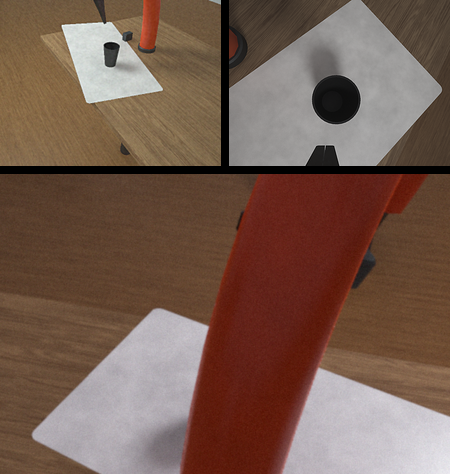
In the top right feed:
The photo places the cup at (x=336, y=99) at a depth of twenty-eight centimetres.
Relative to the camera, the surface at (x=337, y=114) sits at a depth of twenty-four centimetres.
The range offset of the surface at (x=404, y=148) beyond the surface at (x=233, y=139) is ninety-five centimetres.
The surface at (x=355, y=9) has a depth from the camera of thirty-three centimetres.
